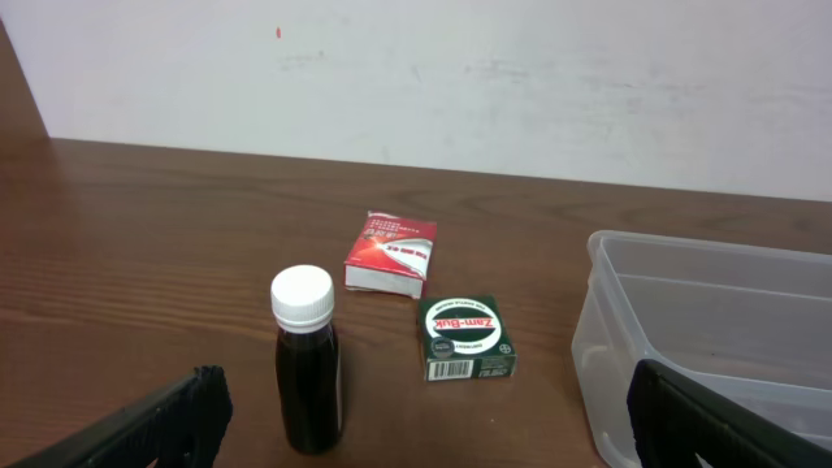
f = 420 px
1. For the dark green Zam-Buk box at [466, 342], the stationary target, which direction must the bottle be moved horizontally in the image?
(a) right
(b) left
a
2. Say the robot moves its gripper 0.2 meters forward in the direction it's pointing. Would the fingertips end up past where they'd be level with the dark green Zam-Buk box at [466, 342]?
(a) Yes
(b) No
a
